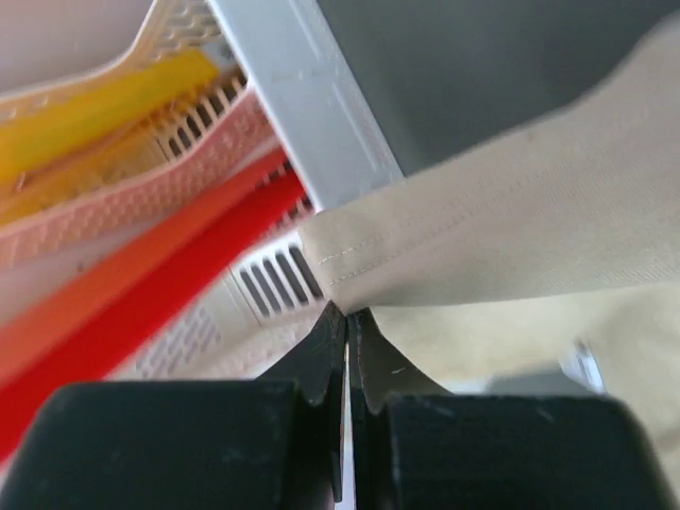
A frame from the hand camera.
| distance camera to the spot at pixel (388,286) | 13.4 cm. |
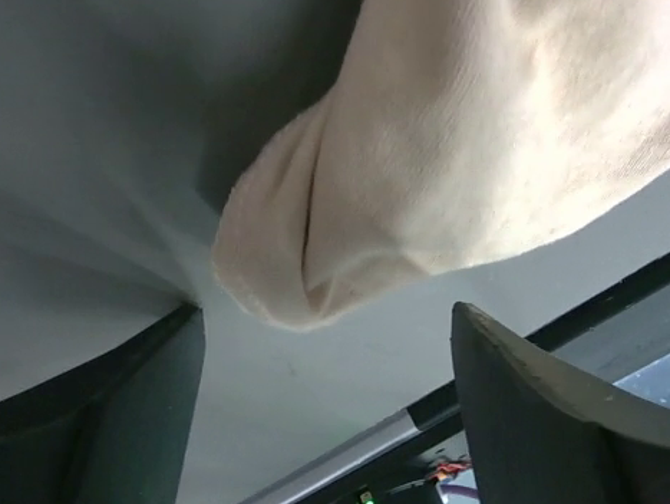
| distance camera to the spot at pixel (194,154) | 10.8 cm. |
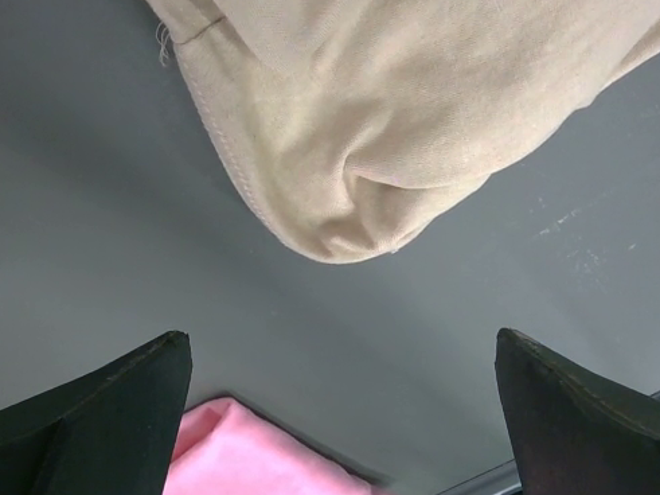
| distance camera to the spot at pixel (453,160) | 17.6 cm. |
